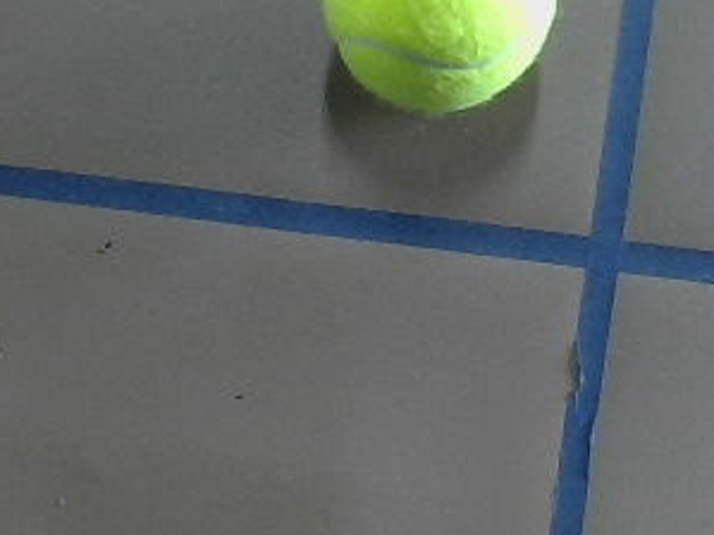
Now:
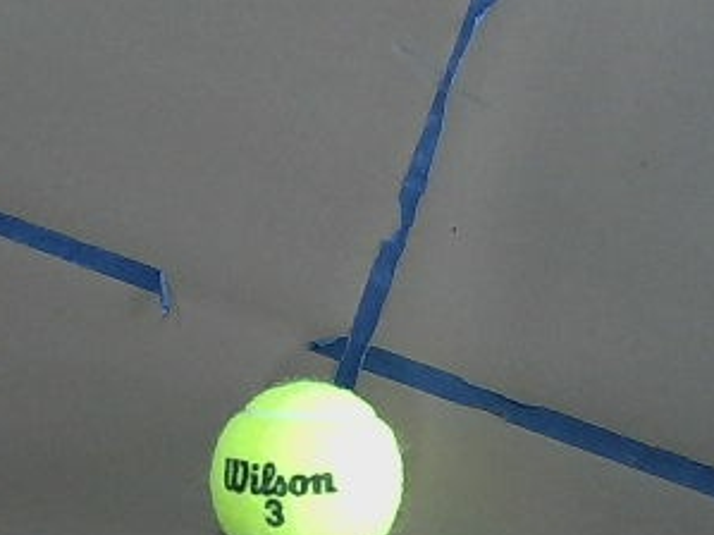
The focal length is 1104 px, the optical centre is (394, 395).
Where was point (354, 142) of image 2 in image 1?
out of view
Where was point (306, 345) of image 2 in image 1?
out of view
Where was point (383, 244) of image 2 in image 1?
out of view
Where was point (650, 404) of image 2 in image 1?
out of view
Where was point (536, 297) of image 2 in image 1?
out of view
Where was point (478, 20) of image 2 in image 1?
out of view
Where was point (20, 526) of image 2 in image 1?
out of view
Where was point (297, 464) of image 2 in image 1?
out of view
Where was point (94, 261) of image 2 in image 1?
out of view
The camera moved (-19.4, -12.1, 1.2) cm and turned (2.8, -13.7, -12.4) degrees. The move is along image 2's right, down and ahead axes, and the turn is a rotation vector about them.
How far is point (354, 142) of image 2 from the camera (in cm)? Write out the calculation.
Same point in image 1: out of view, so can't triangulate
Depth by eye ≈ 43.9 cm
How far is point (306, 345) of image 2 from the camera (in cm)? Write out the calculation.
Same point in image 1: out of view, so can't triangulate
Depth by eye ≈ 43.7 cm
